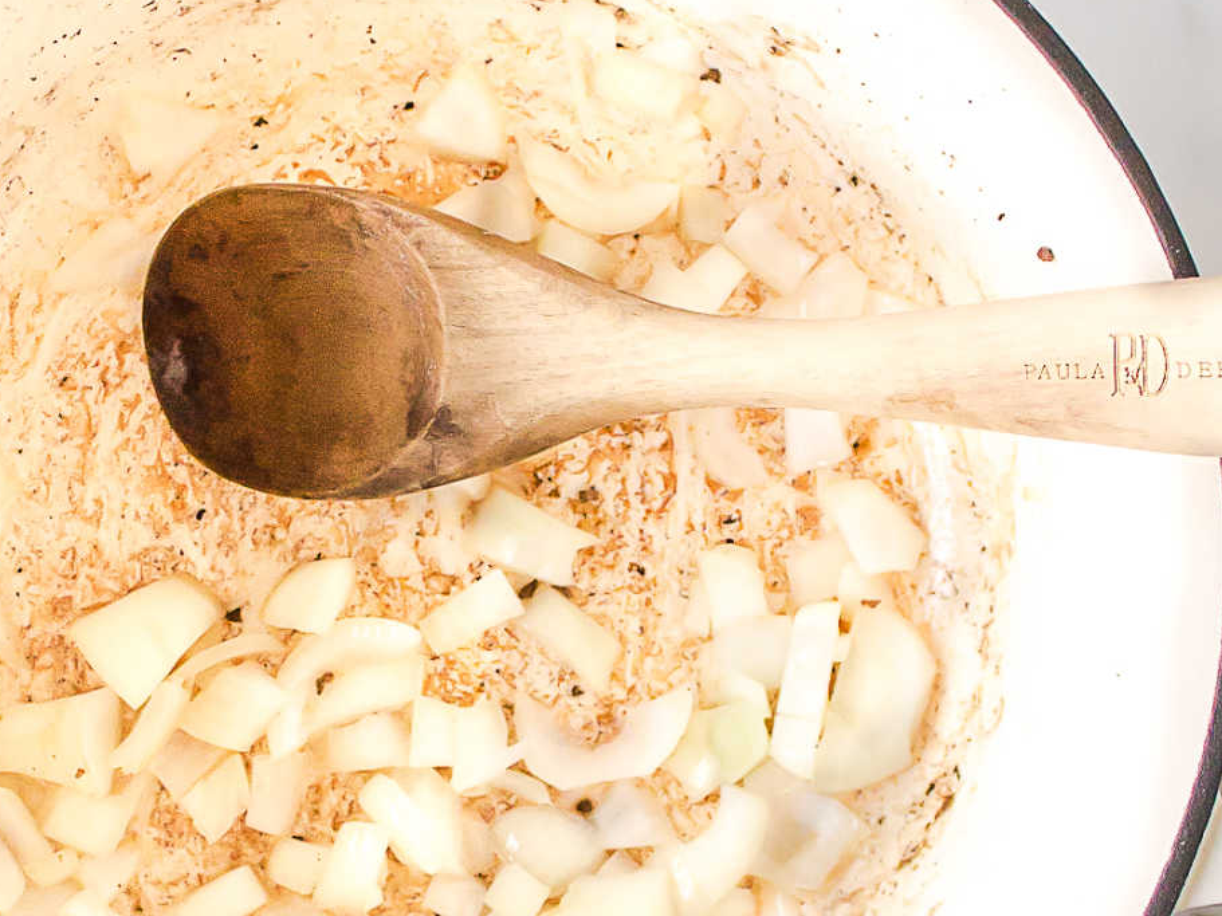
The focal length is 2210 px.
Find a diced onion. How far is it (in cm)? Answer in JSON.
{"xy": [873, 702], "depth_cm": 36.0}
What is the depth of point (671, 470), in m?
0.38
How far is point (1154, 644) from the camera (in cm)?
31.8
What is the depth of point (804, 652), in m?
0.37
